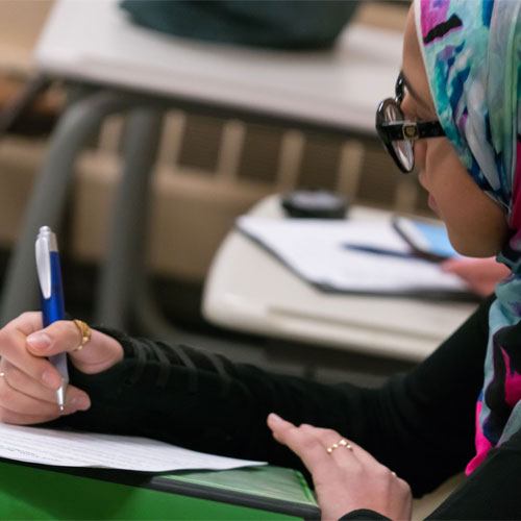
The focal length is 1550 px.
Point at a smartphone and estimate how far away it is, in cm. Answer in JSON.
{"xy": [425, 238], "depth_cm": 182.2}
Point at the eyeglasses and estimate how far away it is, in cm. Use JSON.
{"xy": [402, 129], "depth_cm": 114.8}
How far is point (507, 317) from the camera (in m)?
1.165
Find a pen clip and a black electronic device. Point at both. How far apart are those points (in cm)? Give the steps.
Pen clip: pixel (45, 258), depth: about 113.3 cm
Black electronic device: pixel (315, 204), depth: about 195.2 cm
Difference in the image plane: about 23.6 cm
Depth difference = 195.2 - 113.3 = 81.9 cm
Distance = sqrt(difference in the image plane^2 + depth difference^2) = sqrt(23.6^2 + 81.9^2) = 85.2 cm
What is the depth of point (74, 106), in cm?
198.9
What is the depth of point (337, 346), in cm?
155.4
